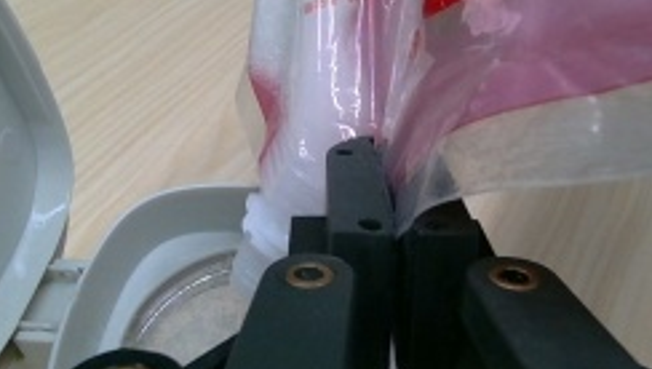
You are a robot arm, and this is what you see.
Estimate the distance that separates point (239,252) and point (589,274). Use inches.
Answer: ~6.8 inches
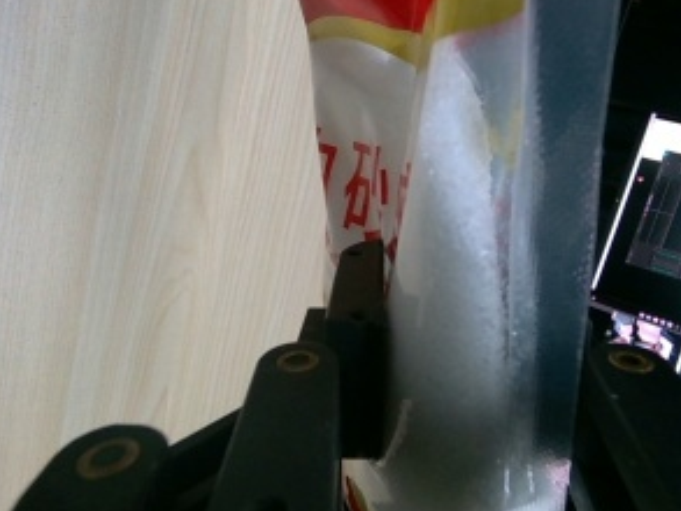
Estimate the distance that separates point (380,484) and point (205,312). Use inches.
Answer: ~11.4 inches
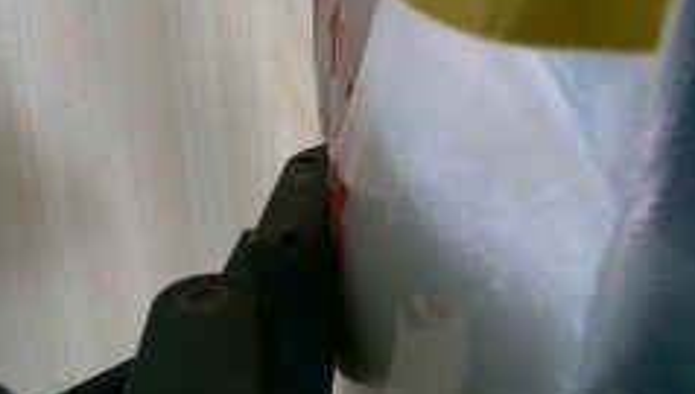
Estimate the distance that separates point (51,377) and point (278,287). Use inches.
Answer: ~6.1 inches
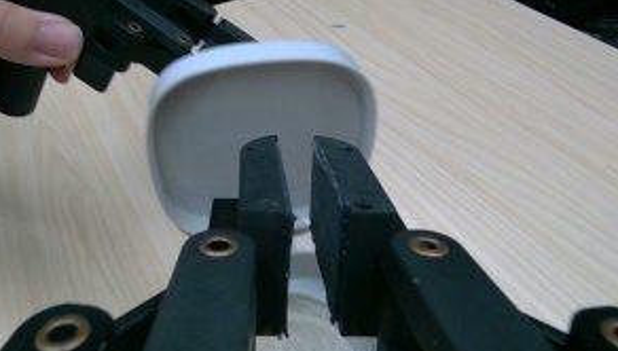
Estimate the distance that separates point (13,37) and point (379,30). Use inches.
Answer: ~15.6 inches
